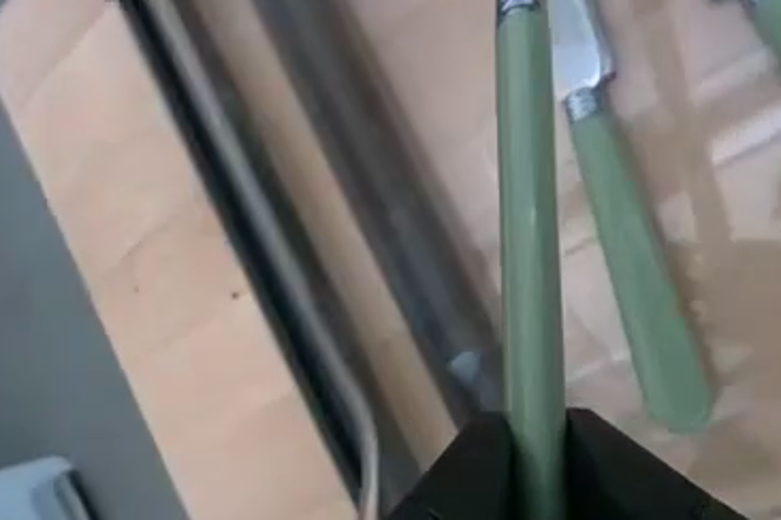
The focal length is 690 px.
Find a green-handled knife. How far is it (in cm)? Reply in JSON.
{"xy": [664, 346], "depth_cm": 21.1}
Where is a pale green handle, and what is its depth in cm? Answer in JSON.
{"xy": [532, 286], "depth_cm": 10.4}
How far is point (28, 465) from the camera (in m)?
1.96
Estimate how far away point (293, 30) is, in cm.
24.8
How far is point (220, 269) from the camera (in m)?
0.30
